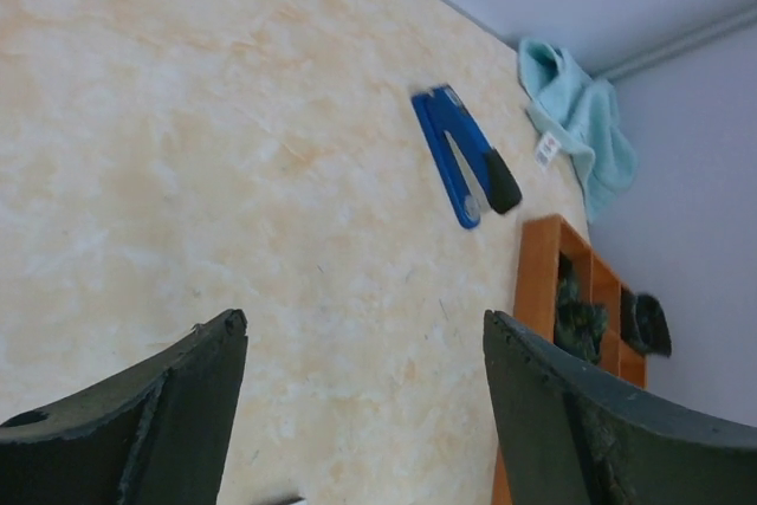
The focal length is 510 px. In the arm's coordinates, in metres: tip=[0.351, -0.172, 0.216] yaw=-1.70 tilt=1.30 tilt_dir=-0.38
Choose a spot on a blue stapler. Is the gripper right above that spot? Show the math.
Blue stapler: at (481, 187)
Going straight down, the gripper lands at: (130, 376)
Gap right in the picture ≈ 0.303 m
Gap up in the picture ≈ 0.208 m
Picture right, in the arm's axes = (cos(yaw), sin(yaw)) = (cos(-1.70), sin(-1.70)) = (-0.129, -0.992)
Picture up, in the arm's axes = (-sin(yaw), cos(yaw)) = (0.992, -0.129)
Move = gap right * picture right + gap up * picture up = 0.303 * (-0.129, -0.992) + 0.208 * (0.992, -0.129) = (0.167, -0.327) m
Goal = tip + move = (0.351, -0.172) + (0.167, -0.327) = (0.518, -0.499) m
Length of the move = sqrt(0.167^2 + (-0.327)^2) = 0.367 m
Lined up (within 0.02 m)? 0.367 >= 0.02, so no
